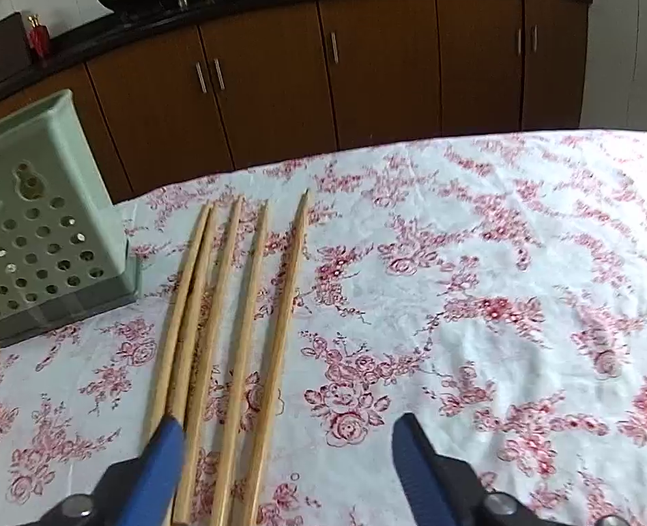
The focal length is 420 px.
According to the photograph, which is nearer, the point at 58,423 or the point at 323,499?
the point at 323,499

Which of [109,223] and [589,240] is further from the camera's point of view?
[589,240]

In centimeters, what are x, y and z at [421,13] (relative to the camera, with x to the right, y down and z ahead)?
(33.8, -84.5, 120.5)

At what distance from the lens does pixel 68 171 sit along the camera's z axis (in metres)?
0.196

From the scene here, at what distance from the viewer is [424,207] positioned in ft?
1.022

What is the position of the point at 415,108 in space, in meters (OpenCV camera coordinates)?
(0.337, -0.561, 1.427)

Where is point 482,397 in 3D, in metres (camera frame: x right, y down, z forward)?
(0.076, 0.061, 0.180)

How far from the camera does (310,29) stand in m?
1.181

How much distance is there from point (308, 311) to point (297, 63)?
121.1cm

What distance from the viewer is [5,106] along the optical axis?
102.2 cm

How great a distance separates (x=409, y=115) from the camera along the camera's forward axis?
1437 millimetres

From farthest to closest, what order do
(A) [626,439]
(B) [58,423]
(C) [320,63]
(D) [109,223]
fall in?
1. (C) [320,63]
2. (D) [109,223]
3. (B) [58,423]
4. (A) [626,439]

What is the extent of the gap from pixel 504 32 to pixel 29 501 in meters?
1.709

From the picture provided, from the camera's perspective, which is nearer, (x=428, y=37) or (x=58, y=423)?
(x=58, y=423)

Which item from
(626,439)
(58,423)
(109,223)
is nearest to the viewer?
(626,439)

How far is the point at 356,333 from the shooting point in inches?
8.66

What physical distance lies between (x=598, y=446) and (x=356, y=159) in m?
0.305

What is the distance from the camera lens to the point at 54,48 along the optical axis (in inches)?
53.28

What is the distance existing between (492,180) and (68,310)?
0.346 meters

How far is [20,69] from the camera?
4.321 ft

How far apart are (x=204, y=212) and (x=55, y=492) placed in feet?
0.771

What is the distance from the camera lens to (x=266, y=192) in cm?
34.9

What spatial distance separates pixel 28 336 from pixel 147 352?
11.0 cm
